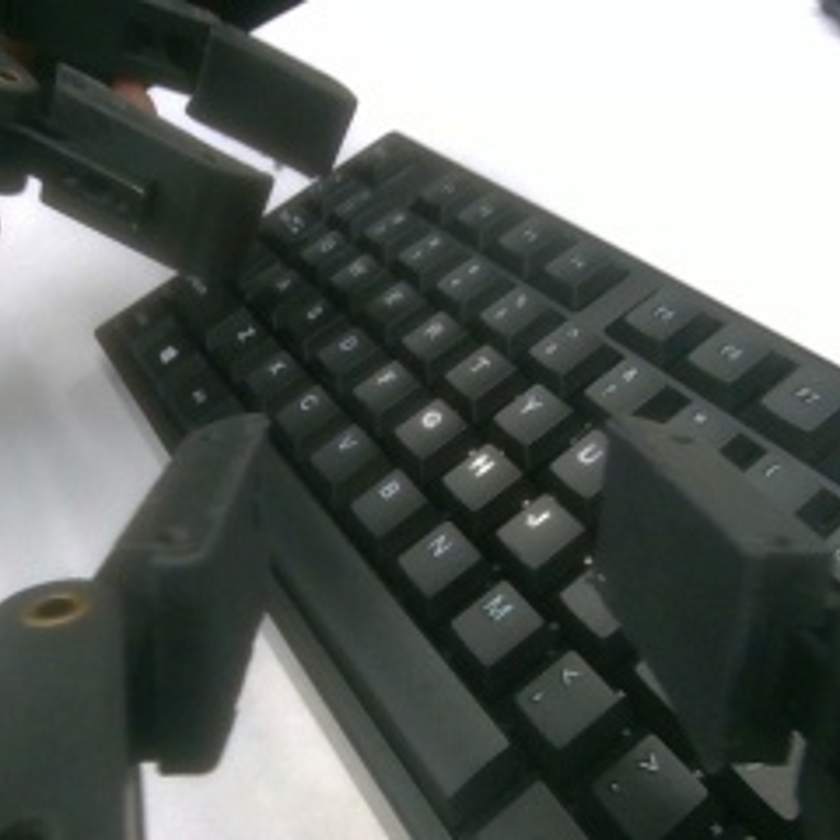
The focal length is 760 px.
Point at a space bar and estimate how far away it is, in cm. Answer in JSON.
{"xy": [446, 740], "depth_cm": 13.6}
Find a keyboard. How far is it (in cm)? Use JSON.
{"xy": [442, 334], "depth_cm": 19.8}
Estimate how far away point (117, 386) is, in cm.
25.2
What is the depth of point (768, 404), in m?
0.156
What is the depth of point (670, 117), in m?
0.267
